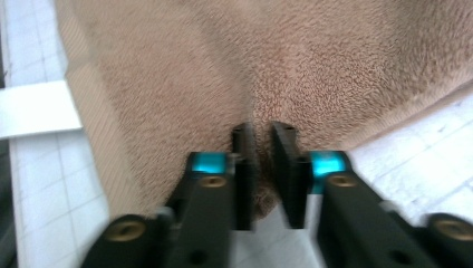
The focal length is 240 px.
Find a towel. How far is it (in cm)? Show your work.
Position in the image: (268, 61)
Endpoints: (78, 108), (432, 108)
Span in pixels = 432 - 78 = 354 px
Actual span: about 16.9 cm
Distance from the camera = focal length * actual span / span in pixels = 240 * 16.9 / 354 = 11.5 cm
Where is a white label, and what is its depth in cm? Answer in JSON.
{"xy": [38, 109], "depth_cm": 14.9}
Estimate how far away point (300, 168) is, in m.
0.075
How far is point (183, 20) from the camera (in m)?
0.161
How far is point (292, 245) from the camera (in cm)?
10.1
